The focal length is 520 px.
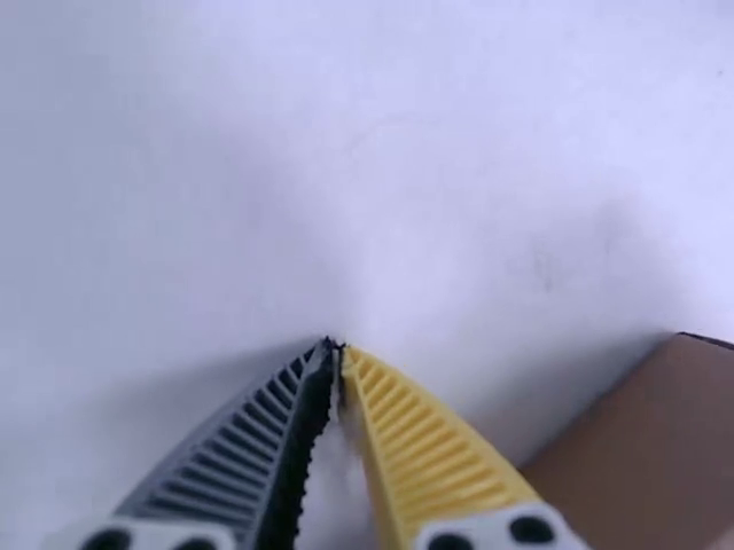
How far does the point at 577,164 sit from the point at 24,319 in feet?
0.485

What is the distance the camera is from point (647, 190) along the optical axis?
0.145 meters

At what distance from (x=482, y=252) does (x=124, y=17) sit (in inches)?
4.13

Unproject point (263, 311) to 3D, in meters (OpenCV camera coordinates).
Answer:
(-0.028, 0.008, 0.136)

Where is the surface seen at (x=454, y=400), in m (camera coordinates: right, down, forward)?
(0.025, 0.035, 0.147)

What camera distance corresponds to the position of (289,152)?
0.427 ft

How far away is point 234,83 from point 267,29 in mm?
15

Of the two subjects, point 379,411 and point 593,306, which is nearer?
point 379,411

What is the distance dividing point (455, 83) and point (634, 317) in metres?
0.085

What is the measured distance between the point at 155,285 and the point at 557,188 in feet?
0.358

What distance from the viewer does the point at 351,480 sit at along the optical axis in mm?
148

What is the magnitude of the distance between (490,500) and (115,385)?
99 mm

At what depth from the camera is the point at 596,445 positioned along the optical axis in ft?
0.470

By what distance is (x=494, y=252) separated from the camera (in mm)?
142

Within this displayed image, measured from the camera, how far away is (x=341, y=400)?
13.3 cm

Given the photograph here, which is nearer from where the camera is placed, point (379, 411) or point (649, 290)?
point (379, 411)

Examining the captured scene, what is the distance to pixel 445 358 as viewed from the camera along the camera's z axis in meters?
0.145

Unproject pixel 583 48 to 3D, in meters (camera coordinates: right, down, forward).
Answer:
(0.056, -0.060, 0.136)

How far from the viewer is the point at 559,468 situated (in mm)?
147

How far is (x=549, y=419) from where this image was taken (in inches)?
6.03
